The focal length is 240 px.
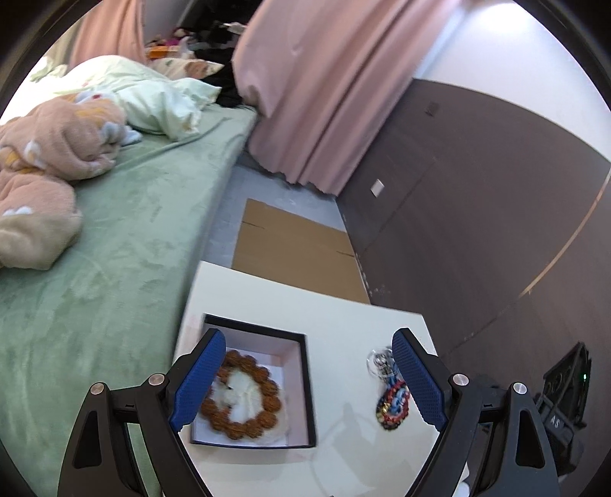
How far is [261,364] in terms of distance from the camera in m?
0.241

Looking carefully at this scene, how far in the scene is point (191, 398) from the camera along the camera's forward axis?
0.069 meters

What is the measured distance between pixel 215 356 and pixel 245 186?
1413 mm

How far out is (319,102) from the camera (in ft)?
3.917

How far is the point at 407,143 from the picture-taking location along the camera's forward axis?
112.7cm

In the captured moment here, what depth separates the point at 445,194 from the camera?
0.843 m

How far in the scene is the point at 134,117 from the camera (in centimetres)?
39.4

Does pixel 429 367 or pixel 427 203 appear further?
pixel 427 203

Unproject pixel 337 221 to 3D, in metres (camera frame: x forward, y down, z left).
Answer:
(1.583, -0.306, -0.203)

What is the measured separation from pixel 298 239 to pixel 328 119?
2.616ft

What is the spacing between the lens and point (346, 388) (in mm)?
270

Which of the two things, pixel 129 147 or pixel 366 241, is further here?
pixel 366 241

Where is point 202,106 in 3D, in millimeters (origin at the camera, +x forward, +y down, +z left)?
(753, -673, 443)

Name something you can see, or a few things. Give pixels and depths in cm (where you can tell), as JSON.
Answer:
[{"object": "dark wall panel", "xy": [477, 210], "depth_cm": 68.1}, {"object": "brown bead bracelet", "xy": [241, 394]}, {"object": "pink blanket", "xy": [46, 153]}, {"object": "black box", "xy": [306, 382], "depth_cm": 19.9}]

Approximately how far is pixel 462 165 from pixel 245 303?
991 millimetres

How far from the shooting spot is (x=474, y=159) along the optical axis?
0.708 meters

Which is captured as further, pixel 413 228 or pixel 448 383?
pixel 413 228

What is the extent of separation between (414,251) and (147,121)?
3.535 ft
